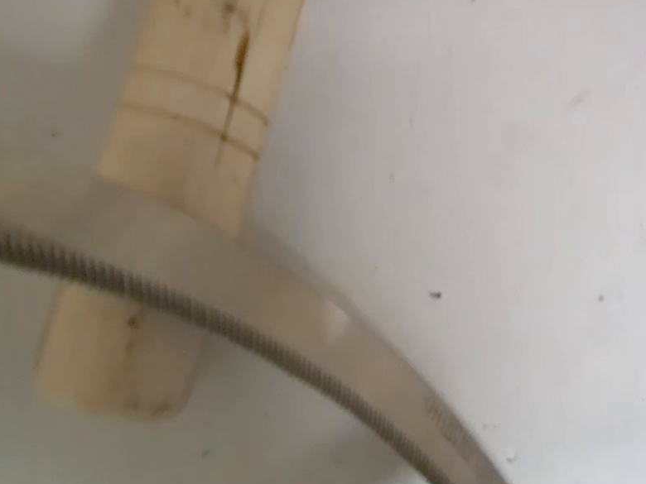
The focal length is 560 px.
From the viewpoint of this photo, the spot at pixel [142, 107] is 9.8 centimeters away.
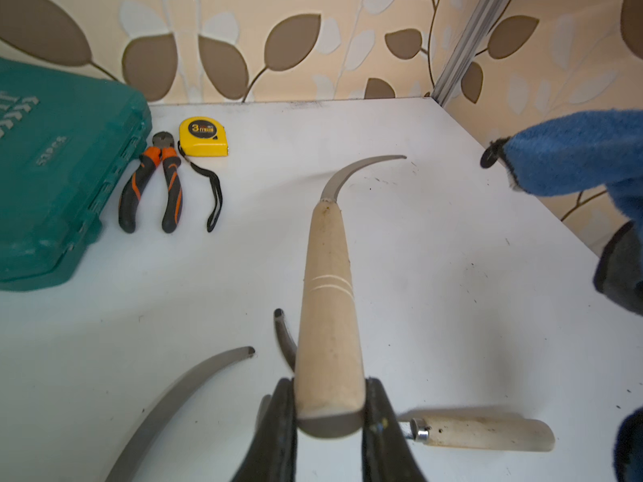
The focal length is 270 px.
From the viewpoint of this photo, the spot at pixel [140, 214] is 30.0 centimeters away.
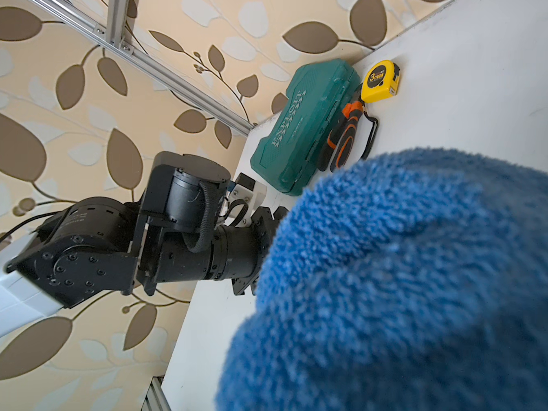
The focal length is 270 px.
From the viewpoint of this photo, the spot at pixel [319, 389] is 5.0 centimeters away.
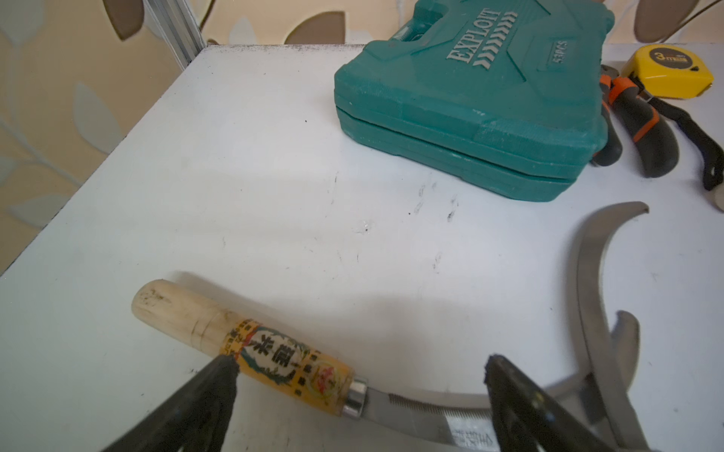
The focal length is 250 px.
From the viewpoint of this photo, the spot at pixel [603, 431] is 11.8 centimeters away.
